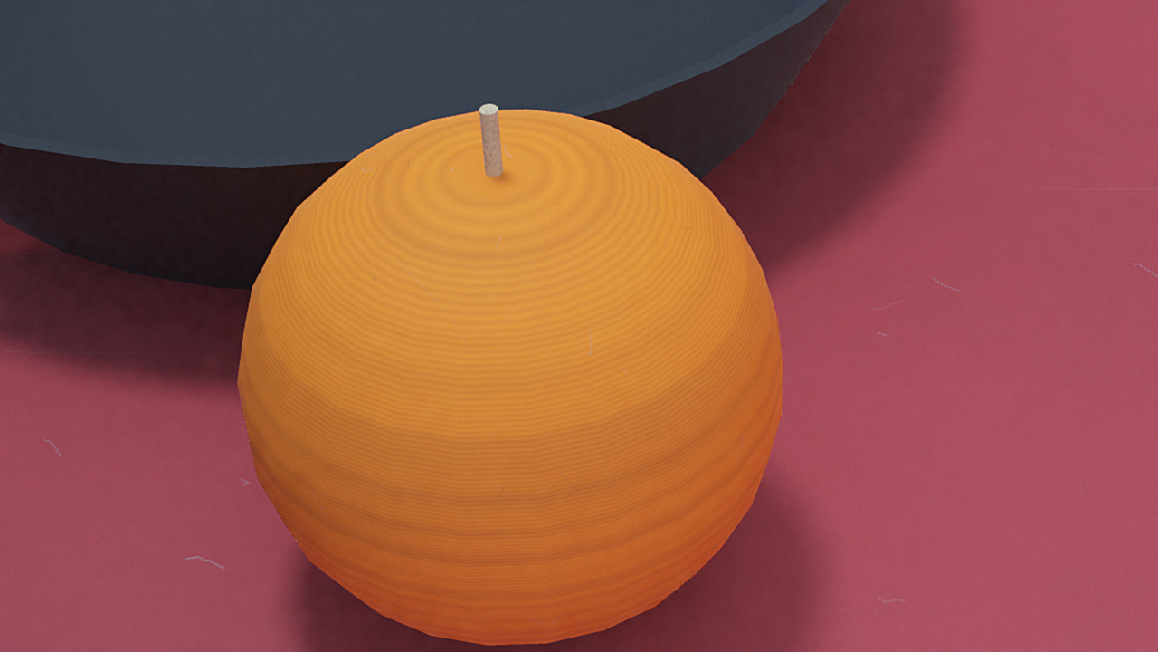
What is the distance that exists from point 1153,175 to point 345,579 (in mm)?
191

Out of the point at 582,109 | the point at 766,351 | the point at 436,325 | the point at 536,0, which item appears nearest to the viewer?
the point at 436,325

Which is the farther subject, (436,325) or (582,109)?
(582,109)

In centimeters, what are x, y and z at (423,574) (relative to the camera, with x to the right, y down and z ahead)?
(-2.1, 3.4, 28.7)

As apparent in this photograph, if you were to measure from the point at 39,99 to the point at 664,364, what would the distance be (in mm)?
206

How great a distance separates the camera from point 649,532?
11.29 inches

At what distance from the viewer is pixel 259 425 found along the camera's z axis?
297 mm

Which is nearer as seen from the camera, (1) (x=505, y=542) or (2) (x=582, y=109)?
(1) (x=505, y=542)

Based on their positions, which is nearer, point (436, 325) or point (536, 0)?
point (436, 325)

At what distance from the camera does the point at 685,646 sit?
0.321 meters

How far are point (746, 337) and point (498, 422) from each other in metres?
0.040

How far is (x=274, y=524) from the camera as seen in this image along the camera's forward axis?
0.345m

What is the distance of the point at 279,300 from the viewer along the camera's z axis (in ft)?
0.961

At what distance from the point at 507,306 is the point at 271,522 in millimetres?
87

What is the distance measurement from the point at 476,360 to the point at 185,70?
192mm

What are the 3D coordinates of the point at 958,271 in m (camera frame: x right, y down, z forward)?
(0.069, -0.010, 0.387)

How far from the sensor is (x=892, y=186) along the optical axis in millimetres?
408

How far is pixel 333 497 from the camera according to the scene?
28.6 centimetres

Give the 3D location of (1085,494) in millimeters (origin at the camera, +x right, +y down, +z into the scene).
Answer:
(81, 27, 341)

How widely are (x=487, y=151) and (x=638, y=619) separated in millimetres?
81

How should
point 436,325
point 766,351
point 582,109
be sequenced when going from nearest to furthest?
point 436,325 < point 766,351 < point 582,109

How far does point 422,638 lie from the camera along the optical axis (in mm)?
324

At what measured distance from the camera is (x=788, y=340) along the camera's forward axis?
0.375m
